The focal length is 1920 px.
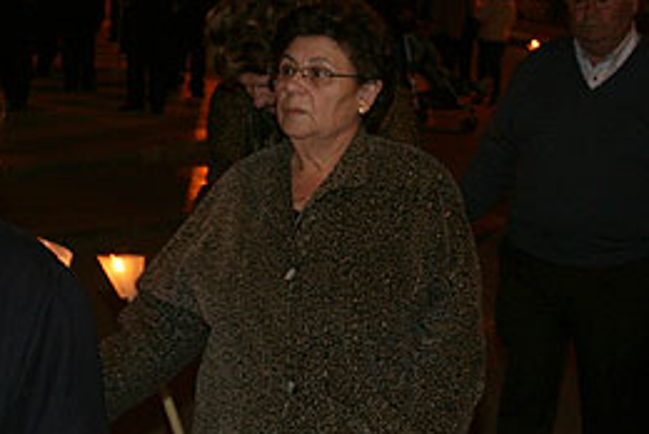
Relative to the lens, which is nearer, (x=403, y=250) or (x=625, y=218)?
(x=403, y=250)

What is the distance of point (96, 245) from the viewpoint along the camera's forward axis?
12046mm

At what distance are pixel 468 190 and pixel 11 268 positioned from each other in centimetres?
348

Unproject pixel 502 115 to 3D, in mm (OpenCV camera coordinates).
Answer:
(594, -338, 6459)

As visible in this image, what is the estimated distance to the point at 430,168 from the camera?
4311 millimetres

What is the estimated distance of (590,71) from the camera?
20.9ft

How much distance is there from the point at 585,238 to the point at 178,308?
234cm

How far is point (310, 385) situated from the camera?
4.08 metres

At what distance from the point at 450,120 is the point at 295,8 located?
14532mm

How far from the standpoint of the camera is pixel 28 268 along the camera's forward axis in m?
3.11

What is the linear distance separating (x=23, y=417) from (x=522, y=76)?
3.69 metres

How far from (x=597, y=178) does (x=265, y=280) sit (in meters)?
2.36

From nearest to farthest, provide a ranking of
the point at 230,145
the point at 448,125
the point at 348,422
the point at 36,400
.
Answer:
1. the point at 36,400
2. the point at 348,422
3. the point at 230,145
4. the point at 448,125

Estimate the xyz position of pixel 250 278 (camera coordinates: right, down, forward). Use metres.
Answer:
(-0.16, 0.13, 4.15)

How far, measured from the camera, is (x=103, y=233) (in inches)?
491

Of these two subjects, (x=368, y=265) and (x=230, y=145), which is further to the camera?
(x=230, y=145)

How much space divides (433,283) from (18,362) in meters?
1.38

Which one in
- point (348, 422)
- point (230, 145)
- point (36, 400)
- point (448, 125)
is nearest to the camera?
point (36, 400)

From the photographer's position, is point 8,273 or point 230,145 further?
point 230,145

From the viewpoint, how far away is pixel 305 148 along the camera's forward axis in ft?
14.2

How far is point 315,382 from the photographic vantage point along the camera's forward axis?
4078 millimetres

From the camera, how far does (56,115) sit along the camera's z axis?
1786cm

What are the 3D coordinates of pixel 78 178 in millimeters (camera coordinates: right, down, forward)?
(-1927, -303, 14948)
